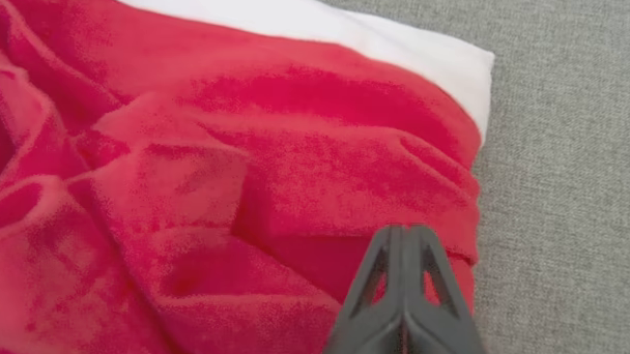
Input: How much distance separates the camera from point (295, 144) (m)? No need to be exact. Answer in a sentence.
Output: The distance between the camera and point (295, 144) comes out to 0.12 m.
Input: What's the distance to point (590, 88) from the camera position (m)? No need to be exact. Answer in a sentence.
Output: The depth of point (590, 88) is 0.16 m.
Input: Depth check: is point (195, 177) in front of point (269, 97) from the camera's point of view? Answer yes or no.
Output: Yes
